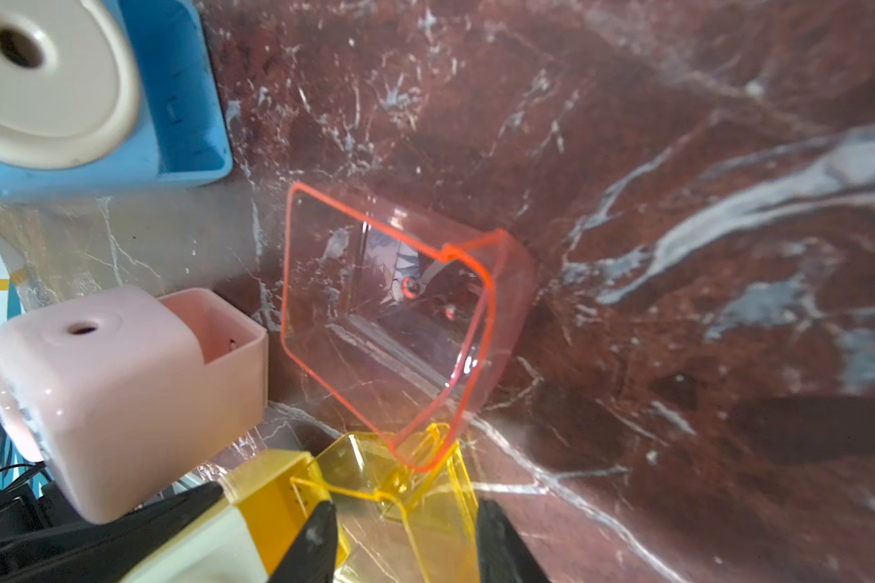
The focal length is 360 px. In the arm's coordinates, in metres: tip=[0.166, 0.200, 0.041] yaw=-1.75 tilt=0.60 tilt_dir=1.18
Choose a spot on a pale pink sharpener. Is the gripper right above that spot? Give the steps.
Pale pink sharpener: at (123, 380)
Where the gripper would land: (463, 443)
Error right in the picture ≈ -0.094 m
Error up in the picture ≈ 0.021 m
Picture right, in the arm's axes = (cos(yaw), sin(yaw)) = (cos(-1.75), sin(-1.75)) = (-0.178, -0.984)
Picture up, in the arm's axes = (-sin(yaw), cos(yaw)) = (0.984, -0.178)
Move = error right · picture right + error up · picture up = -0.094 · (-0.178, -0.984) + 0.021 · (0.984, -0.178) = (0.037, 0.089) m
Goal = tip + move = (0.166, 0.200) + (0.037, 0.089) = (0.203, 0.289) m
Distance to move = √(0.037² + 0.089²) = 0.096 m
Lined up (within 0.02 m)? 0.096 ≥ 0.02, so no
